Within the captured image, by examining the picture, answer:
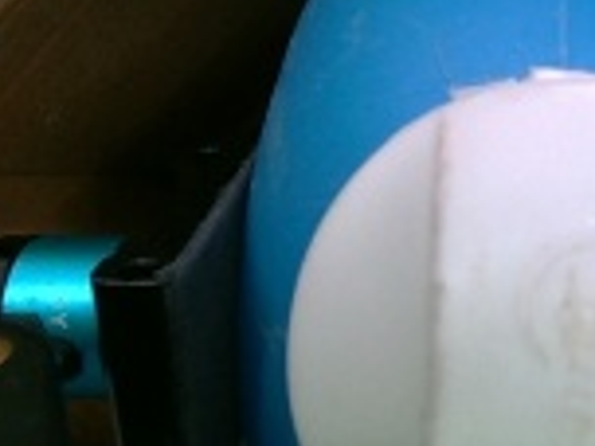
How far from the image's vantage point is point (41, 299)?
83mm

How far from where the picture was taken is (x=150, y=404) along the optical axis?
0.08 metres

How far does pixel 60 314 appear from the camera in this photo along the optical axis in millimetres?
83

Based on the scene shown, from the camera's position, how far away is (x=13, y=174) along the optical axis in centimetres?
14.5

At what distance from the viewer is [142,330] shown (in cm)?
7.8
